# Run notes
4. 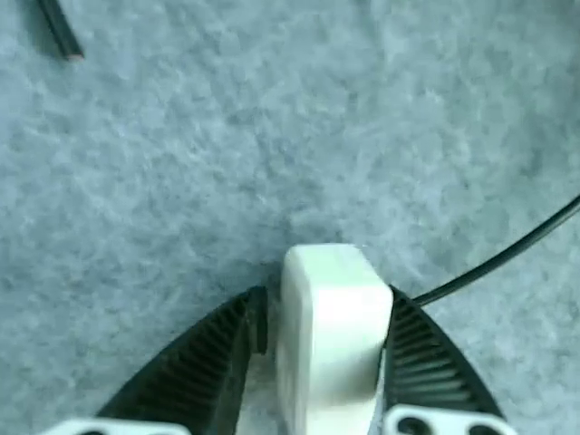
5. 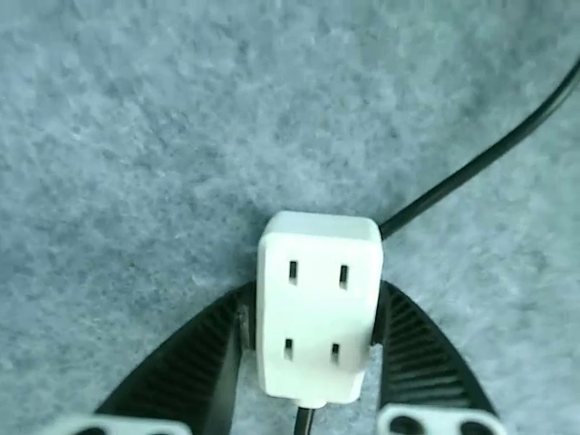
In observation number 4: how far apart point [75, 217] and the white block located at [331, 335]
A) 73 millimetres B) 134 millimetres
A

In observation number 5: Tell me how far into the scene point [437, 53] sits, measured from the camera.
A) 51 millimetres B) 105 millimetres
B

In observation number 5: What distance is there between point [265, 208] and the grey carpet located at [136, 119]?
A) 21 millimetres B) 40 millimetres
B

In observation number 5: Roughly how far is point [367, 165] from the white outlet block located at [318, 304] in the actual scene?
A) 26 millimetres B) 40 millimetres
B

